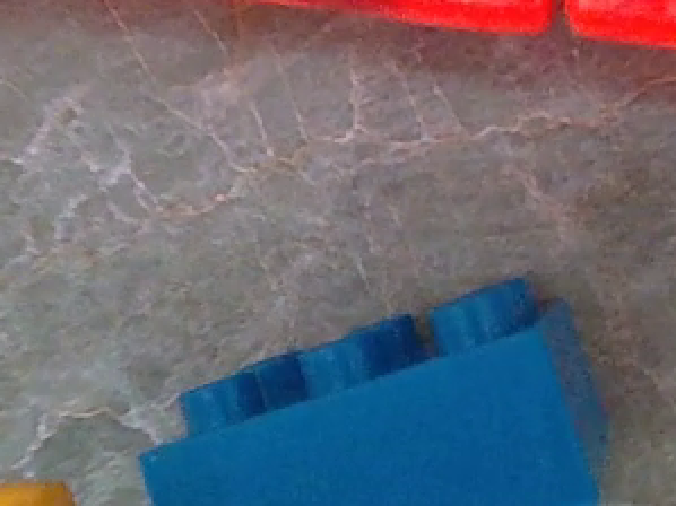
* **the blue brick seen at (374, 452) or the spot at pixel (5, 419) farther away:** The spot at pixel (5, 419)
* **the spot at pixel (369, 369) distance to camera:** 10 cm
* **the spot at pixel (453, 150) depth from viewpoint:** 12 cm
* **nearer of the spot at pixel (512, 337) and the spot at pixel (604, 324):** The spot at pixel (512, 337)
